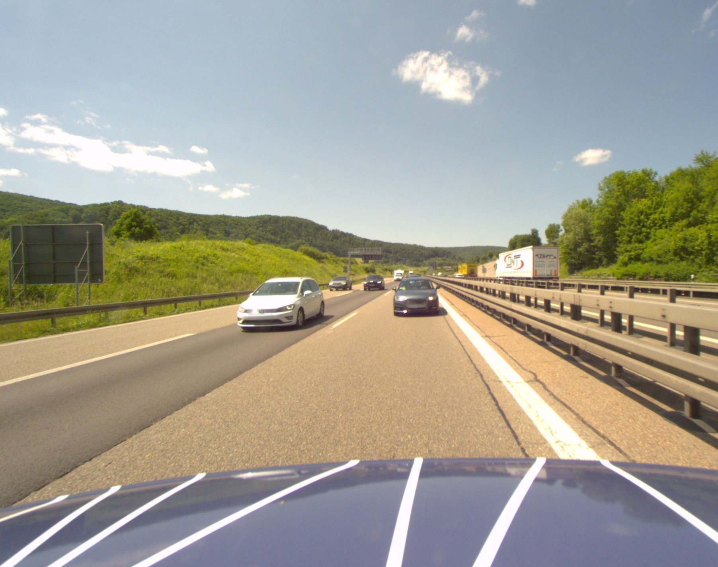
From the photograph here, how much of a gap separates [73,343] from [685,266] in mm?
38288

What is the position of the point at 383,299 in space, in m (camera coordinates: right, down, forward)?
(1.89, 1.06, 23.94)

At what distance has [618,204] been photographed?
37527mm

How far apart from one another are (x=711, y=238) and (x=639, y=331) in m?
31.6

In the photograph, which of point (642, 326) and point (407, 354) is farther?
point (407, 354)

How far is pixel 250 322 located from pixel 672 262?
3635cm

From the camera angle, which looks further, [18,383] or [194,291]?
[194,291]

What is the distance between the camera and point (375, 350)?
8.03 meters

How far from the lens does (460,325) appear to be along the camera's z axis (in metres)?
11.0

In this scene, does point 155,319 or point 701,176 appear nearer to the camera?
point 155,319

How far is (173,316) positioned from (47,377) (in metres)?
11.2

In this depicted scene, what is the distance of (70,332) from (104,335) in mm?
1473

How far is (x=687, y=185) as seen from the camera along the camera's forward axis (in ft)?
99.5

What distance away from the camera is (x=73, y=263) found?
16.9 meters

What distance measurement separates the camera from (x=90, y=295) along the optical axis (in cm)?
1928

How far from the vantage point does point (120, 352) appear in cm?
992

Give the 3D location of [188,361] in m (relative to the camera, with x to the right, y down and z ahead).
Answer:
(-3.41, 1.61, 8.29)

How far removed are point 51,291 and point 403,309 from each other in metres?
16.1

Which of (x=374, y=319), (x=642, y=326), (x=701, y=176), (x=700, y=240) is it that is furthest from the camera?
(x=701, y=176)

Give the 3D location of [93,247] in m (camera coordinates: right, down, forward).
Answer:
(-10.45, -1.48, 16.78)

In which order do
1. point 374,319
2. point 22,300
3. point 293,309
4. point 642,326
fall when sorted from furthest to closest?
1. point 22,300
2. point 374,319
3. point 293,309
4. point 642,326

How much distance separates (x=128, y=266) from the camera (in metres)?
24.2

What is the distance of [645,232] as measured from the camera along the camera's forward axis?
33141 mm
